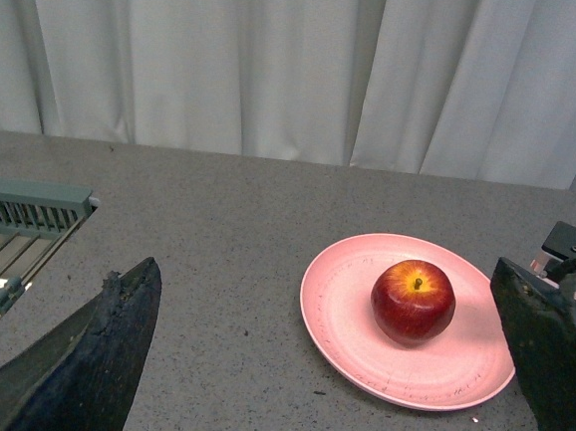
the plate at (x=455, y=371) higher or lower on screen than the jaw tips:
Lower.
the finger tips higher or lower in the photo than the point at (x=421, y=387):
Higher.
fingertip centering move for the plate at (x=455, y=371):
Right by 15.8 cm, down by 27.5 cm.
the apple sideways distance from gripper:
Right by 11.0 cm.
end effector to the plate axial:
17.1 cm.
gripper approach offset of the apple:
19.5 cm.
